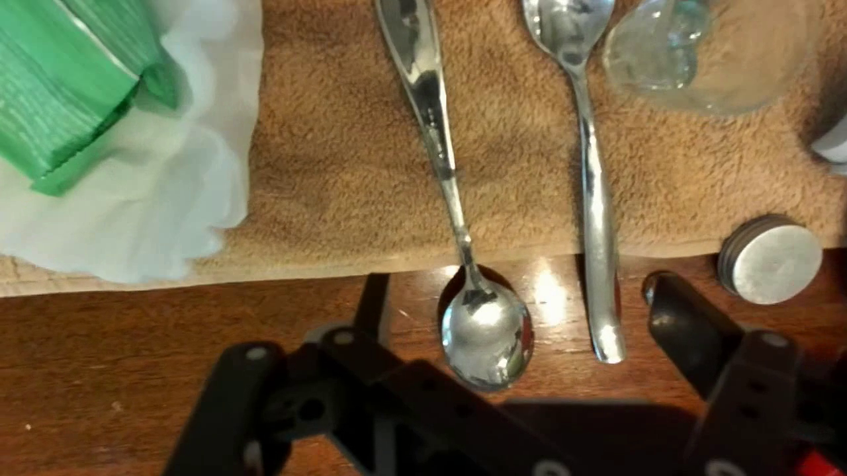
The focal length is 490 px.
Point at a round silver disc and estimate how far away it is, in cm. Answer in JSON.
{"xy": [777, 264], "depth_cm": 22.9}
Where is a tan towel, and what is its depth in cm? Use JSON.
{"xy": [325, 132], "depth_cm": 20.8}
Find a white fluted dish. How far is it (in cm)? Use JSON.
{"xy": [165, 218], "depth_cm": 17.8}
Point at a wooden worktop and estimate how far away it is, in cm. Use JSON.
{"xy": [100, 370], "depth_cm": 23.6}
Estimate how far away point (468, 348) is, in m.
0.233
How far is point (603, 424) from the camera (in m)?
0.090
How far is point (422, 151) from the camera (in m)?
0.212
